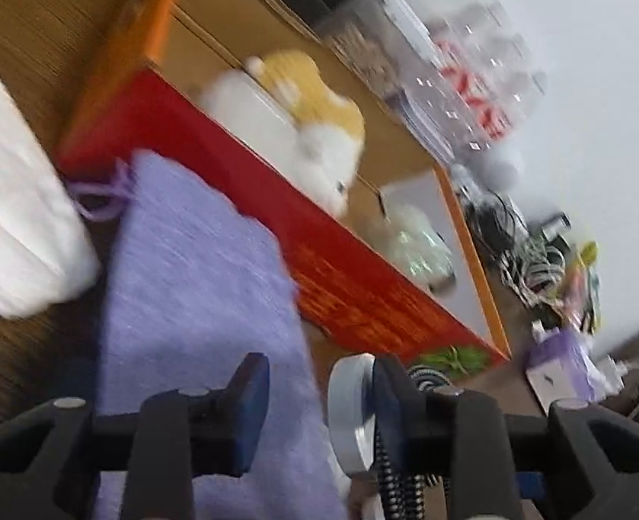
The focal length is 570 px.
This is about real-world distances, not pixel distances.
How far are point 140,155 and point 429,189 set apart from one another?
1.215 feet

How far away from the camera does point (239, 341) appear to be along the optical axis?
0.673 ft

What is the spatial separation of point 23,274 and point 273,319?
0.10 m

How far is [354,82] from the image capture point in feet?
1.52

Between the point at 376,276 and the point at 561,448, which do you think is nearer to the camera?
the point at 561,448

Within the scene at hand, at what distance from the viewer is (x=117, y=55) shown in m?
0.24

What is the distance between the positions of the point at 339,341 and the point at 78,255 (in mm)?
185

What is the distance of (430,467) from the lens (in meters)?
0.10

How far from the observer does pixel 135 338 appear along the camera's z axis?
0.17m

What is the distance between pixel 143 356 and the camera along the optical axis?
6.86 inches

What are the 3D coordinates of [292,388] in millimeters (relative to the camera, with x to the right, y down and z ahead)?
(-10, 49, 212)

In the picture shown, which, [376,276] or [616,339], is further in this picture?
[616,339]

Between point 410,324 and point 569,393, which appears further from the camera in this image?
point 569,393

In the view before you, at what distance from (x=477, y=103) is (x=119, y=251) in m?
0.64

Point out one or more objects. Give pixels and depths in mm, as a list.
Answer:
- white lid (351, 423): 151 mm
- purple pouch (191, 297): 199 mm

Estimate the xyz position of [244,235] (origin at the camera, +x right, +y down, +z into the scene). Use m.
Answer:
(-0.031, -0.010, 0.232)

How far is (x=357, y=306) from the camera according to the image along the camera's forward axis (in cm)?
32.0

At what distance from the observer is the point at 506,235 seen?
84.8 centimetres
